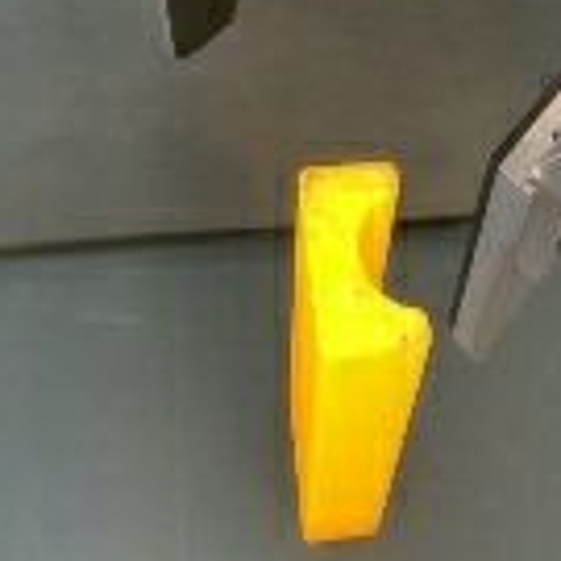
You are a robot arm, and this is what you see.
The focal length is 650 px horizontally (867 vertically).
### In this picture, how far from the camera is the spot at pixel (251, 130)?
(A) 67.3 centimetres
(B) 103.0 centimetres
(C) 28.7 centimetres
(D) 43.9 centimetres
C

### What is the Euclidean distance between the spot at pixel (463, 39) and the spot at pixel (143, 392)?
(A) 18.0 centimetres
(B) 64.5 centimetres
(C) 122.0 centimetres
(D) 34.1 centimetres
A

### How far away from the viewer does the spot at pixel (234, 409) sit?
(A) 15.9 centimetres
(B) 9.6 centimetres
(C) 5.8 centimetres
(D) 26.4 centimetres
D

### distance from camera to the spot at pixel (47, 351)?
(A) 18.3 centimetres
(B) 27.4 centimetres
B

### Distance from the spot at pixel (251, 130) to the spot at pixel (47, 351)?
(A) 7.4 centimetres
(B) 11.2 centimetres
B

